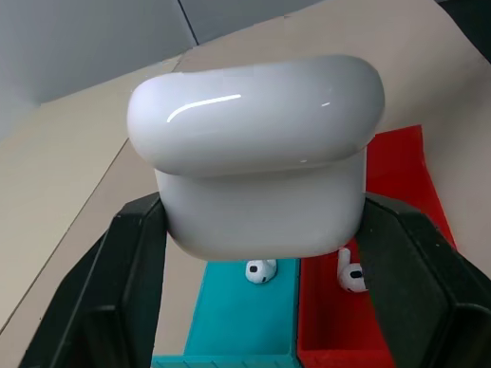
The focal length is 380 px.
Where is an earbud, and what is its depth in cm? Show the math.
Pixel: (259, 270)
Edge pixels: (246, 271), (275, 271)
Size in the image = 275 - 246 = 29 px
Physical size: about 1.7 cm
Depth = focal length * physical size / size in the image = 380 * 1.7 / 29 = 22.3 cm
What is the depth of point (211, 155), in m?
0.072
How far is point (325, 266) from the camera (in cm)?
20.3
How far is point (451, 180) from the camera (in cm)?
22.2
